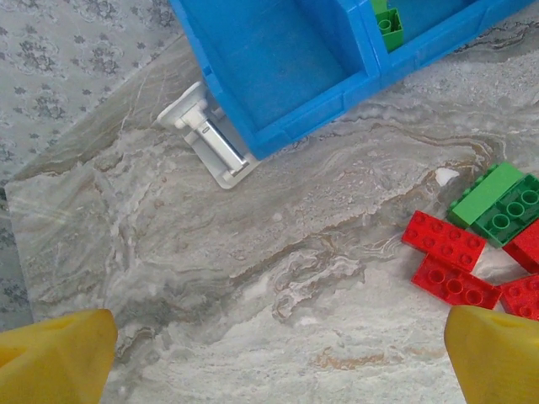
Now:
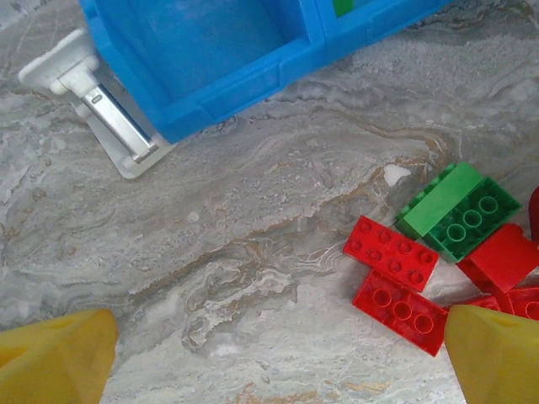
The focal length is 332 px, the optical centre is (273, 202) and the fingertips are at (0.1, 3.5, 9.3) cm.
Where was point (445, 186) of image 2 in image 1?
[489, 183]
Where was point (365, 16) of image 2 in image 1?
[413, 49]
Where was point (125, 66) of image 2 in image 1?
[229, 105]
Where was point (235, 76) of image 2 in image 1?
[309, 105]
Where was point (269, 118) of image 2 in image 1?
[335, 135]
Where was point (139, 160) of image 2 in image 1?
[235, 174]
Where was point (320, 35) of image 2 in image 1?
[375, 68]
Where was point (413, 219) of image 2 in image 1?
[461, 211]
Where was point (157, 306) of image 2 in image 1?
[251, 287]
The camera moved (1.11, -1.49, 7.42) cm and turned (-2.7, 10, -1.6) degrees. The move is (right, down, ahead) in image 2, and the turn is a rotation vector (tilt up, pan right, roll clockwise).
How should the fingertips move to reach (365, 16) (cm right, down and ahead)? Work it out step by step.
In image 1: (413, 49)
Lens distortion: small
Corrected for the turn = (413, 49) rotated by (2.7, -10, 1.6) degrees = (355, 42)
Shift in y = 42 - 16 = 26 px
Pixels from centre = 42 - 202 = -160 px
Depth = (focal length · move down - pixels from centre · move ahead) / shift = (332 · (-1.49) - (-160) · 7.42) / 26 = (-494.68 - (-1187.2)) / 26 = 692.52 / 26 = 26.6 cm
Right of the camera ≈ 7.5 cm
Down from the camera ≈ -15.1 cm
From the fingertips = (right, down, depth) - fingertips = (7.5, -15.1, 26.6) - (0.1, 3.5, 9.3) = (7.4, -18.6, 17.3) cm
Between the fingers? no
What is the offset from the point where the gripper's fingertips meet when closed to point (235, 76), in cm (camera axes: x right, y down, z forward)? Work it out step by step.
In image 1: (309, 105)
Lens distortion: small
Corrected for the turn = (309, 105) rotated by (2.7, -10, 1.6) degrees = (254, 88)
Shift in x = 254 - 235 = 19 px
Pixels from centre = 254 - 273 = -19 px
Depth = (focal length · move right - pixels from centre · move ahead) / shift = (332 · 1.11 - (-19) · 7.42) / 19 = (368.52 - (-140.98)) / 19 = 509.5 / 19 = 26.8 cm
Right of the camera = (x - centre x) · depth / focal length = (235 - 273) · 26.8 / 332 = -3.1 cm
Down from the camera = (y - centre y) · depth / focal length = (76 - 202) · 26.8 / 332 = -10.2 cm
From the fingertips = (right, down, depth) - fingertips = (-3.1, -10.2, 26.8) - (0.1, 3.5, 9.3) = (-3.2, -13.7, 17.5) cm
Between the fingers? no
